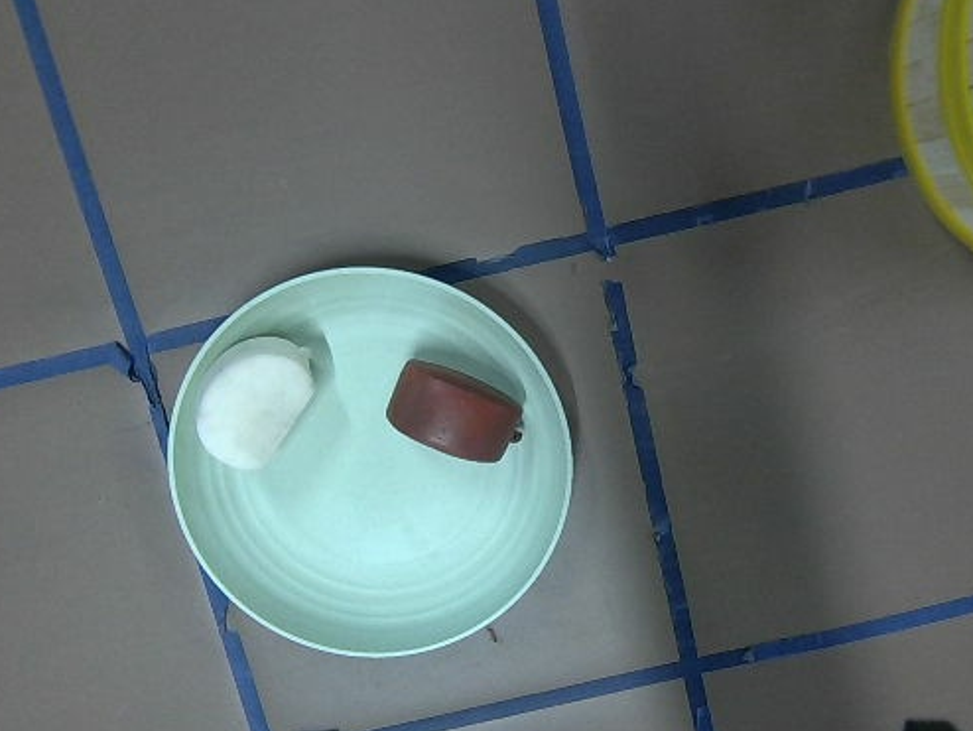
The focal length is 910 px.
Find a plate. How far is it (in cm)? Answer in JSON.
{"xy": [375, 544], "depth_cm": 48.9}
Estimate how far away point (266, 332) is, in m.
0.463
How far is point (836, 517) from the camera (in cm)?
49.6
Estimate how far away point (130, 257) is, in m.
0.459
